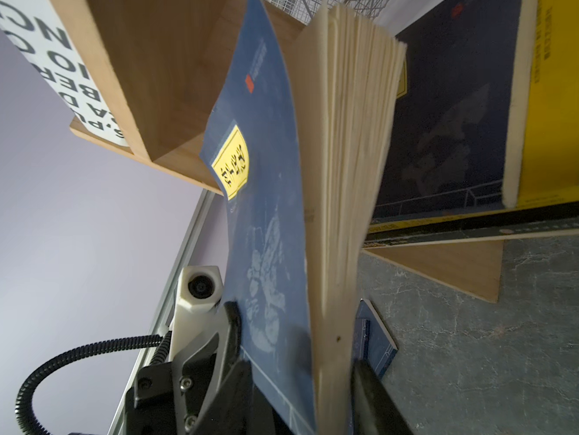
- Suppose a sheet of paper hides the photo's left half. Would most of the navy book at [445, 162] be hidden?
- no
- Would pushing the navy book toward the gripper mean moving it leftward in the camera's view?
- yes
